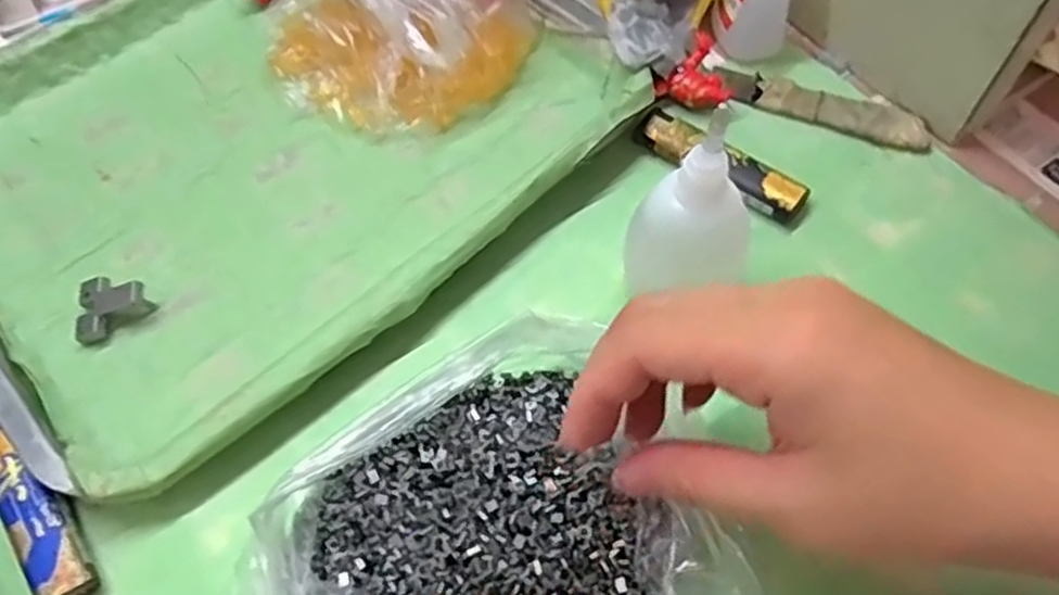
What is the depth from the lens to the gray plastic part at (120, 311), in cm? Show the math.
Opposite edges: (80, 304), (157, 305)
Real size across the view ≈ 3.1 cm
Apparent size = √((157 - 80)² + (305 - 304)²) = 77 px
Focal length ≈ 790 px
Distance from the camera = focal length · real size / apparent size = 790 · 3.1 / 77 = 31.8 cm
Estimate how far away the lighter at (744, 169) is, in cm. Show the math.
Opposite edges: (640, 122), (802, 209)
Real size across the view ≈ 8.1 cm
Apparent size = √((802 - 640)² + (209 - 122)²) = 184 px
Distance from the camera = focal length · real size / apparent size = 790 · 8.1 / 184 = 34.8 cm
